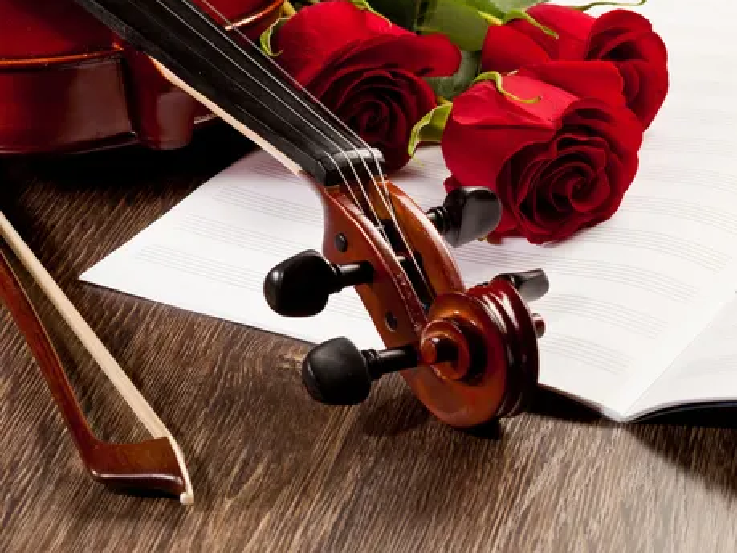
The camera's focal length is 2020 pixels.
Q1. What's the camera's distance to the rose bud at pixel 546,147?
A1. approx. 776 mm

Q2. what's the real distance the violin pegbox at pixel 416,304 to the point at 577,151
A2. approx. 133 mm

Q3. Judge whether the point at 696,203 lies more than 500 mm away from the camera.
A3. yes

